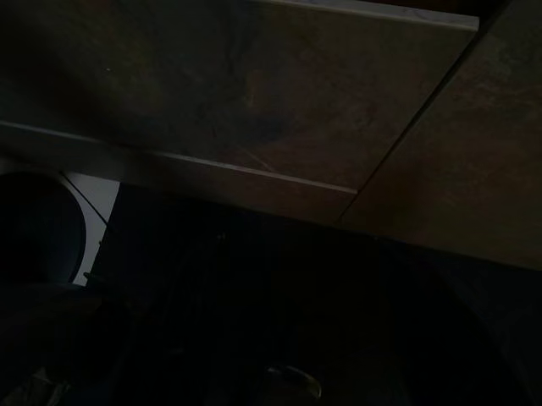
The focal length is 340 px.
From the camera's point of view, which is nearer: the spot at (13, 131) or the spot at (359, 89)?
the spot at (359, 89)
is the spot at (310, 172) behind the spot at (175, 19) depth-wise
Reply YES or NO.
YES
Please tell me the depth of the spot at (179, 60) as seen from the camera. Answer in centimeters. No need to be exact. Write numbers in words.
twenty centimetres
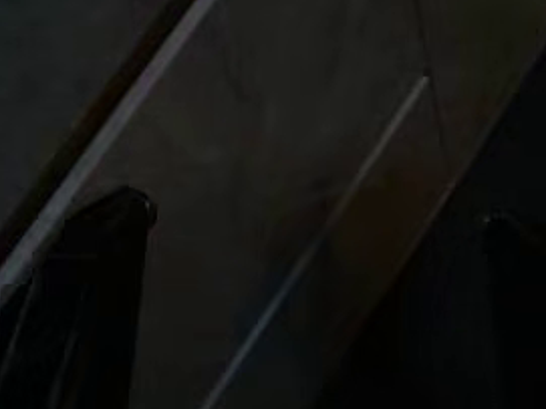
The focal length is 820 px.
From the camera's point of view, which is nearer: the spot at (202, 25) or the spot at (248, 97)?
the spot at (202, 25)
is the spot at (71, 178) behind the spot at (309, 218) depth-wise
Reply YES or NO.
NO
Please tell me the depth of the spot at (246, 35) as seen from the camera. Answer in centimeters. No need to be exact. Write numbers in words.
thirty-one centimetres
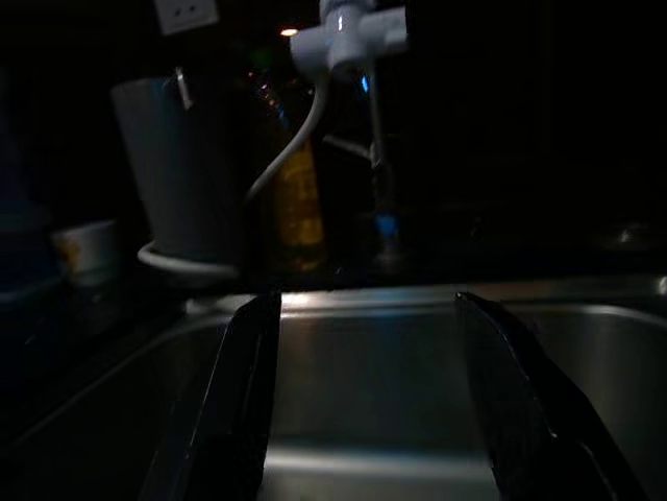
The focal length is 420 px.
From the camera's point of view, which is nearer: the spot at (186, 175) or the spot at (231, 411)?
the spot at (231, 411)
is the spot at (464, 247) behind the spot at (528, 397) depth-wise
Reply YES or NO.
YES
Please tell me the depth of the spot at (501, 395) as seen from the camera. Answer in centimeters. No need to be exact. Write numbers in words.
eight centimetres
